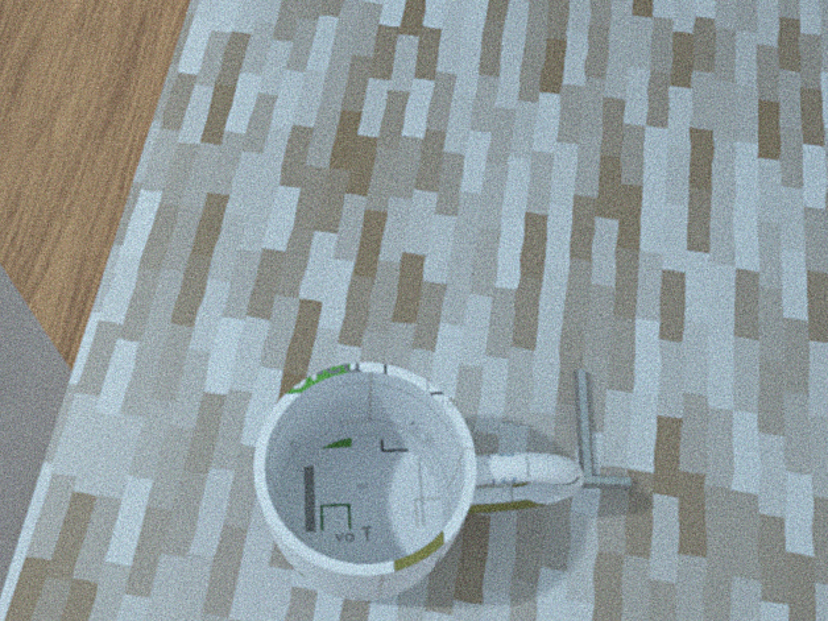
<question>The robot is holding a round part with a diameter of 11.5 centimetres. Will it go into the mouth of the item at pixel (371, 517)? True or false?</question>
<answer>False</answer>
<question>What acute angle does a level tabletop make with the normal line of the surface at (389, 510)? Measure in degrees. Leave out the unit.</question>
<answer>90</answer>
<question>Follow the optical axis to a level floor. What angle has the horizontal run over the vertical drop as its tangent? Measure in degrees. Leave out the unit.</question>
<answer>28</answer>
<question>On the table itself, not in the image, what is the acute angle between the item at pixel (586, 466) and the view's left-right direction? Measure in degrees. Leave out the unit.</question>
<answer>89</answer>
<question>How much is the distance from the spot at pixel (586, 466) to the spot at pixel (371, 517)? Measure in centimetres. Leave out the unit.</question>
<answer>8.8</answer>
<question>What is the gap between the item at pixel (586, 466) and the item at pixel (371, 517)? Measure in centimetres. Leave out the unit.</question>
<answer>2.3</answer>
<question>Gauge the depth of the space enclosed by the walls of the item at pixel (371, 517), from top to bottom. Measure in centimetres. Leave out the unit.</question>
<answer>5.8</answer>
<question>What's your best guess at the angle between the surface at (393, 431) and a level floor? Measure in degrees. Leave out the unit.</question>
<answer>84</answer>
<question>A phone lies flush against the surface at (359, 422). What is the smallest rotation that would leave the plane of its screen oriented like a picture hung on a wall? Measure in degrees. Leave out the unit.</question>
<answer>5</answer>
